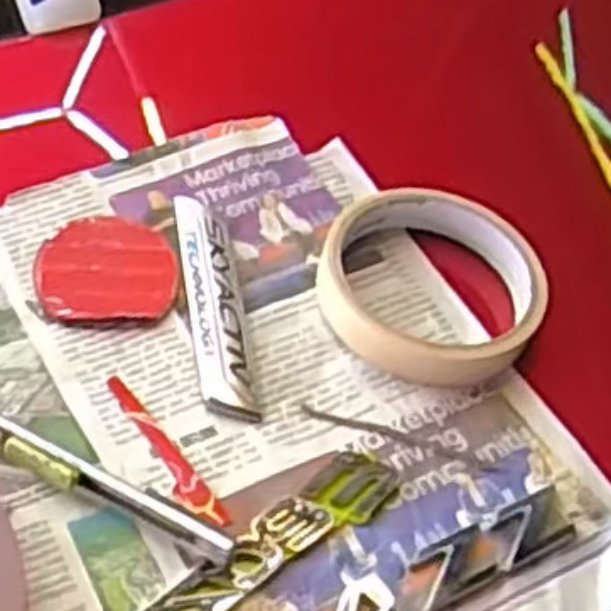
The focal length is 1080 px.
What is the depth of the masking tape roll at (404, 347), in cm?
43.3
